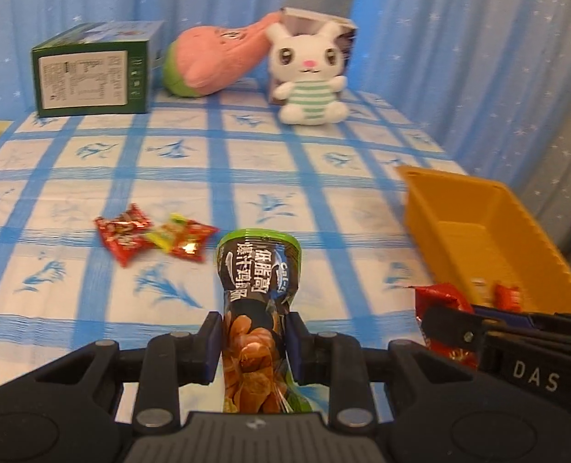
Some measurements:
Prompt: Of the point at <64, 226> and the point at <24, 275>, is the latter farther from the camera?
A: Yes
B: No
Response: B

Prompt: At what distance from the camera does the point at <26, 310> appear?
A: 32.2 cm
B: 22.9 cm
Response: B

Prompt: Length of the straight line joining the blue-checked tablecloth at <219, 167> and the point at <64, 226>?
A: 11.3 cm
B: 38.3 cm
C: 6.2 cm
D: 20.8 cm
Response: D

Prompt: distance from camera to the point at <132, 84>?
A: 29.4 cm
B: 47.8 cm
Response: B

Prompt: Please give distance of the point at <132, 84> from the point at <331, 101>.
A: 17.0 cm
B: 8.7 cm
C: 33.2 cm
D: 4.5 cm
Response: C

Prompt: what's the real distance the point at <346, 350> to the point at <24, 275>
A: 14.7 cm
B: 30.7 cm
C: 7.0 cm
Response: B

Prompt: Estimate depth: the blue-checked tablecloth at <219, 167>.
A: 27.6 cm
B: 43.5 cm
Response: B

